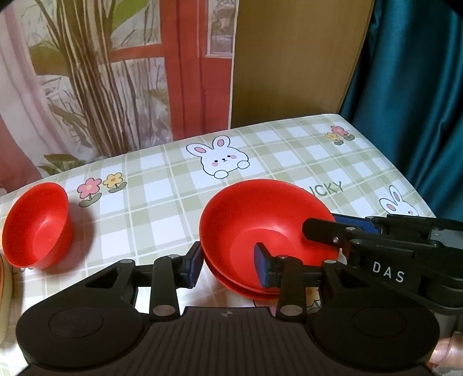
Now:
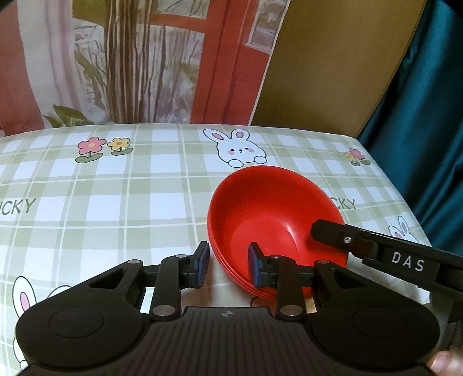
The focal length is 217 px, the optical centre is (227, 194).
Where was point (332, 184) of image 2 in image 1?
[316, 171]
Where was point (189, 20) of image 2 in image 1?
[145, 48]
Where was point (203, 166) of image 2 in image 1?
[191, 184]
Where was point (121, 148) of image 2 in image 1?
[116, 184]
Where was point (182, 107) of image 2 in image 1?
[162, 128]
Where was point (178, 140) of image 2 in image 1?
[164, 164]
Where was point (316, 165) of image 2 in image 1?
[298, 155]
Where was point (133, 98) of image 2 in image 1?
[115, 131]
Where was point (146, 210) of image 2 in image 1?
[150, 238]
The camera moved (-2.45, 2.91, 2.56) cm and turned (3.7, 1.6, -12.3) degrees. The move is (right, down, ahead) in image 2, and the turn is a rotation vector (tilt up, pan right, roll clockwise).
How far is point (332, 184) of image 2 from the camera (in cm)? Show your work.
Match in image 1: (316, 171)
Lens distortion: too large to triangulate
Depth by eye ≈ 30.2 cm
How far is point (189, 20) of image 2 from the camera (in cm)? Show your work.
Match in image 1: (145, 48)
Lens distortion: too large to triangulate
Depth by eye ≈ 22.2 cm
